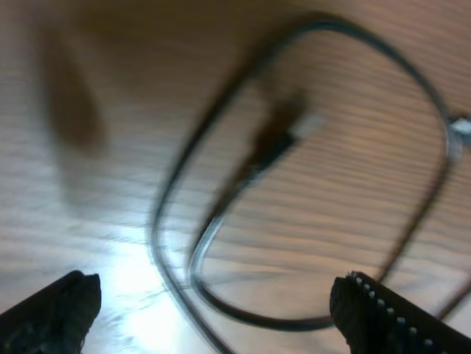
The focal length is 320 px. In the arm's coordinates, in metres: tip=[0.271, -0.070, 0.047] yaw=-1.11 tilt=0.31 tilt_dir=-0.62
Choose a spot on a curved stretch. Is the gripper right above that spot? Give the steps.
Curved stretch: at (328, 23)
Where the gripper would land: (182, 212)
Gap right in the picture ≈ 0.065 m
Gap up in the picture ≈ 0.084 m
Picture right, in the arm's axes = (cos(yaw), sin(yaw)) = (cos(-1.11), sin(-1.11)) = (0.445, -0.896)
Picture up, in the arm's axes = (-sin(yaw), cos(yaw)) = (0.896, 0.445)
Move = gap right * picture right + gap up * picture up = 0.065 * (0.445, -0.896) + 0.084 * (0.896, 0.445) = (0.104, -0.021) m
New position = tip + move = (0.271, -0.070) + (0.104, -0.021) = (0.375, -0.091) m
Distance to move = sqrt(0.104^2 + (-0.021)^2) = 0.106 m
Lined up (within 0.02 m)? 0.106 >= 0.02, so no
